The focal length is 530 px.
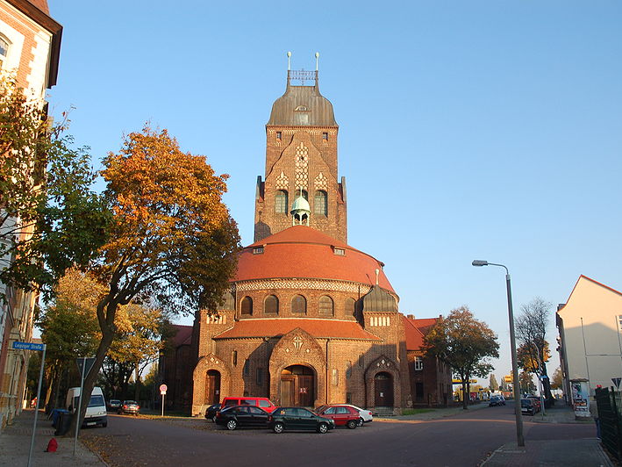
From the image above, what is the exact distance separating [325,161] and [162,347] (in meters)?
29.8

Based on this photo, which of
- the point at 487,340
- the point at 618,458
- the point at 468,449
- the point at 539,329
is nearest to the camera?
the point at 618,458

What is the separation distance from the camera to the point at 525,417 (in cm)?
4126

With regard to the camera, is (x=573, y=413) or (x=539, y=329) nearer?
(x=573, y=413)

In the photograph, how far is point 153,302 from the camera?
54589 millimetres

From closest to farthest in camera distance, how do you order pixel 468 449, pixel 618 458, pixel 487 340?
pixel 618 458, pixel 468 449, pixel 487 340

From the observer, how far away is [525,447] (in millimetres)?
18751

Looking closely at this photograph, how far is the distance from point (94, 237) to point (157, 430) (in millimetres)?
17400

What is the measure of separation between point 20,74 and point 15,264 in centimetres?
732

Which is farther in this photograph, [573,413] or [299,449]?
[573,413]

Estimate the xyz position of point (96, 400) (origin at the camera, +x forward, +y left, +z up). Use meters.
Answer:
(29.37, 11.88, -9.23)

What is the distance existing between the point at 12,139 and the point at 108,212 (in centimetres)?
250

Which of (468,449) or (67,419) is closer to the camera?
(468,449)

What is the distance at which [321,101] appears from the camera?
6950 centimetres

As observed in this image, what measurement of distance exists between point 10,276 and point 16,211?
4.86 ft

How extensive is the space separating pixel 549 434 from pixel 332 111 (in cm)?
5146

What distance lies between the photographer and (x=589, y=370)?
48326 mm

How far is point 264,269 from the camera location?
156 feet

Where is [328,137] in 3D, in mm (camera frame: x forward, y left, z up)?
(67134, -2205, 12114)

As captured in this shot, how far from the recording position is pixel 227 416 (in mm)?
28795

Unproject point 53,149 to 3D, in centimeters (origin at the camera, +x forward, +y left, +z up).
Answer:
(1244, 602, 196)

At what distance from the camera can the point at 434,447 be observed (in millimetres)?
19019

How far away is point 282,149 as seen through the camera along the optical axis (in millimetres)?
66110
